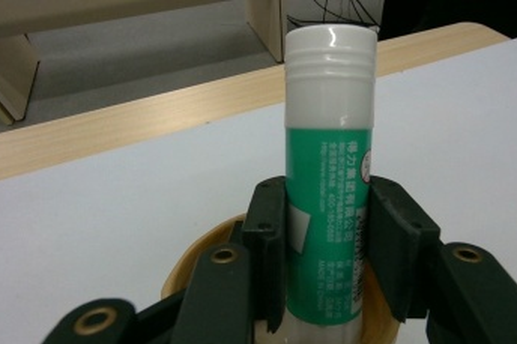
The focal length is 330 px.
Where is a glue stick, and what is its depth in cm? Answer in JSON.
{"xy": [331, 50], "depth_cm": 7.2}
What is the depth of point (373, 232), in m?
0.084
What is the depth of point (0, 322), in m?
0.173
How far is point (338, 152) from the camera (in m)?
0.076
